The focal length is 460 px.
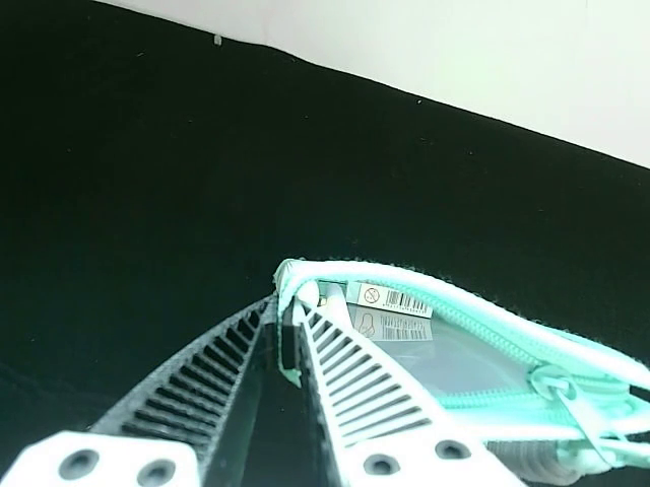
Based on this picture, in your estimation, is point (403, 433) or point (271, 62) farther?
point (271, 62)

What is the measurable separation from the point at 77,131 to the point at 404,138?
0.209 metres

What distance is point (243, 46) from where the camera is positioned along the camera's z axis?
0.311 m

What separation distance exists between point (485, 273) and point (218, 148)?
19.2cm

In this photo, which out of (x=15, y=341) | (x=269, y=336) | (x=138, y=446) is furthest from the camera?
(x=15, y=341)

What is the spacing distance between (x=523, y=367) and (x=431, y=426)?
3.84 inches

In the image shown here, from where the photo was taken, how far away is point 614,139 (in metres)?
0.338

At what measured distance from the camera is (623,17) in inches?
12.37

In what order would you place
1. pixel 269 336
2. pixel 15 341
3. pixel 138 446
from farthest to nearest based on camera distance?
pixel 15 341
pixel 269 336
pixel 138 446

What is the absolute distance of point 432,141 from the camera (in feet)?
1.041

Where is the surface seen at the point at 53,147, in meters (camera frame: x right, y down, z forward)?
(-0.165, -0.059, 0.280)

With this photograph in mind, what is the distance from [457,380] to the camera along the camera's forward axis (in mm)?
166

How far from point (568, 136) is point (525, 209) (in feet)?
0.224

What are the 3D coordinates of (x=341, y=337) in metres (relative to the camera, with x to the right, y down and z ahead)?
(0.004, 0.024, 0.119)

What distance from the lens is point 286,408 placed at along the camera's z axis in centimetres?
26.4

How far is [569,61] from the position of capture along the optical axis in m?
0.338

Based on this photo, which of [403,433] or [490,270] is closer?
[403,433]

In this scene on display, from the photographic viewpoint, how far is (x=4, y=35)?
289mm

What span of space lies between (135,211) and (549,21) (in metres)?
0.310

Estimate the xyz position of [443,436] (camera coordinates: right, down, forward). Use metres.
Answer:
(0.021, 0.035, 0.083)

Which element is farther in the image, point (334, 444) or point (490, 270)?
point (490, 270)

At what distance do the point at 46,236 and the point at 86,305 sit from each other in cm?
4.8

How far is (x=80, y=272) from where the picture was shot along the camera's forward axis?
0.266 m
